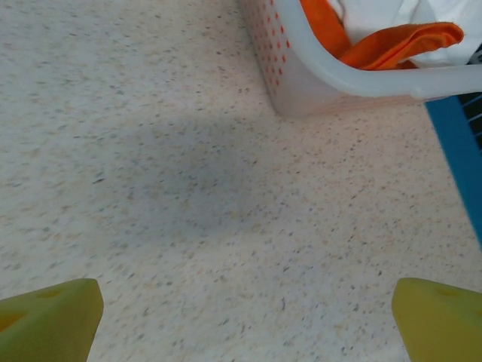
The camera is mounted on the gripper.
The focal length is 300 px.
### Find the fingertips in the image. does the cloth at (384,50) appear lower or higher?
higher

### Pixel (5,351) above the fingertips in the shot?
no

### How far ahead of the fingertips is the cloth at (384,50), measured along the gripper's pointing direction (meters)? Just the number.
0.111

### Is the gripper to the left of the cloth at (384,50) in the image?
yes

